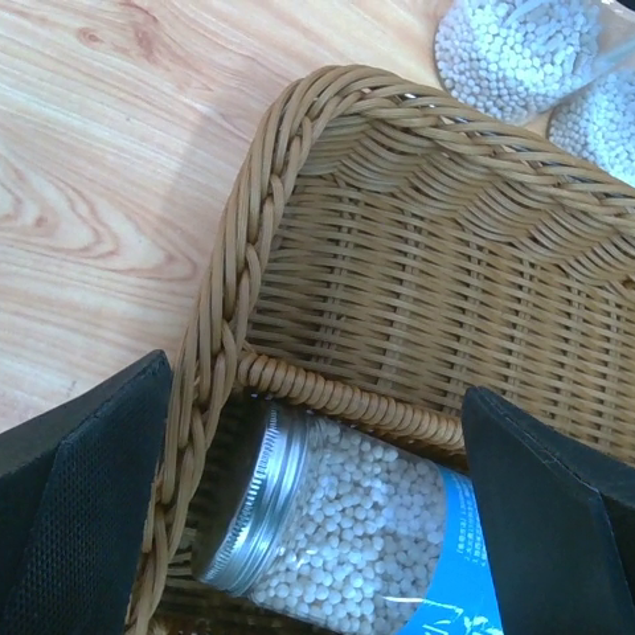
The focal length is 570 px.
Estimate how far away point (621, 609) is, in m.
0.071
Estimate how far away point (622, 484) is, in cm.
8.4
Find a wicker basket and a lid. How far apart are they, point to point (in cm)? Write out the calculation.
Wicker basket: pixel (439, 263), depth ≈ 23.7 cm
Lid: pixel (233, 549), depth ≈ 14.8 cm
Difference across the image ≈ 10.9 cm
Depth difference = 23.7 - 14.8 = 8.9 cm
Straight-line distance = √(difference across the image² + depth difference²) = √(10.9² + 8.9²) = 14.1 cm
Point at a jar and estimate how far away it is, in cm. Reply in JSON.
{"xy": [339, 539], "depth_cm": 15.6}
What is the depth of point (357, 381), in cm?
22.3
